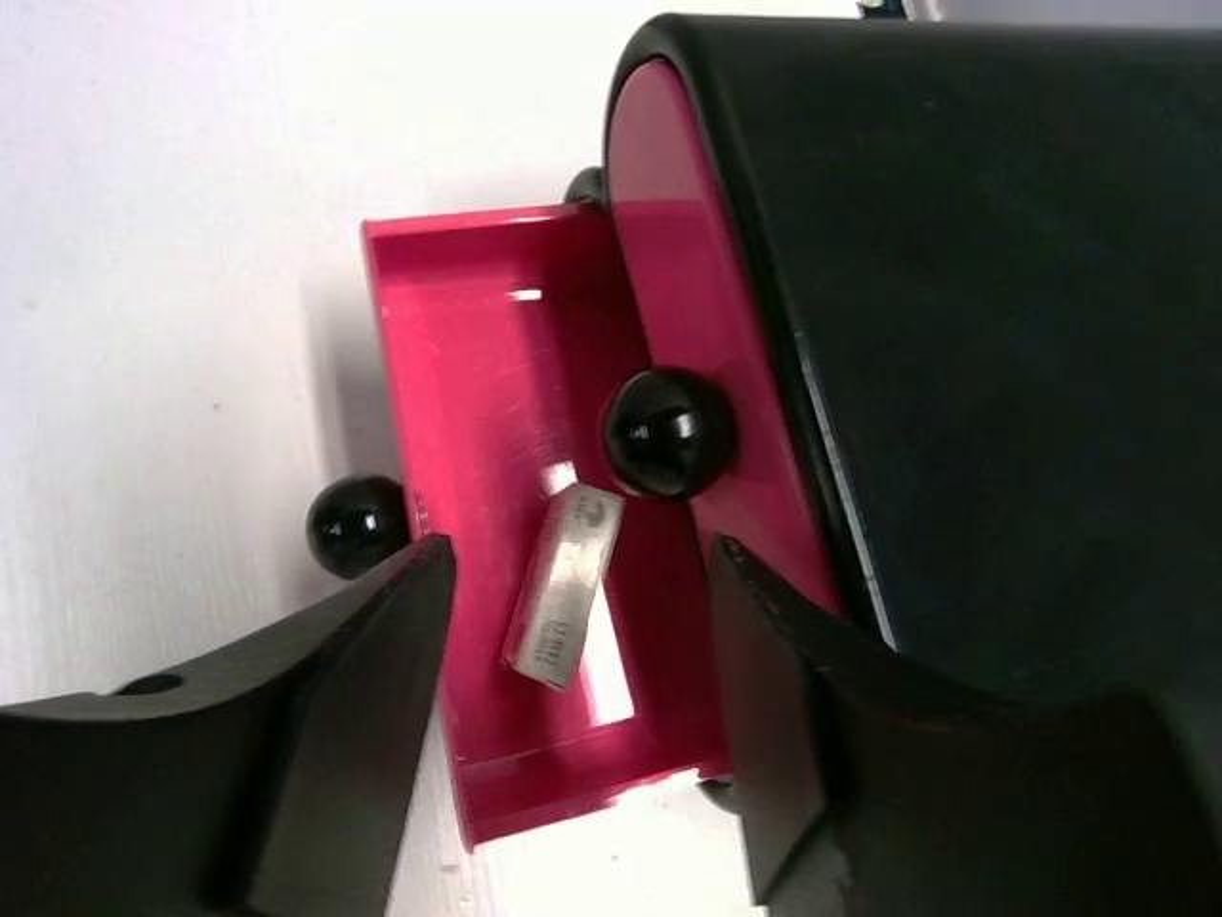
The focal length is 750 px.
<question>I'd like to know which is nearer the camera: the small pale block or the black cabinet.</question>
<answer>black cabinet</answer>
<question>What's the small pale block's width in centimeters?</question>
<answer>2.0</answer>
<question>What is the length of the small pale block at its widest or tallest, whichever is longer in centimeters?</question>
<answer>5.3</answer>
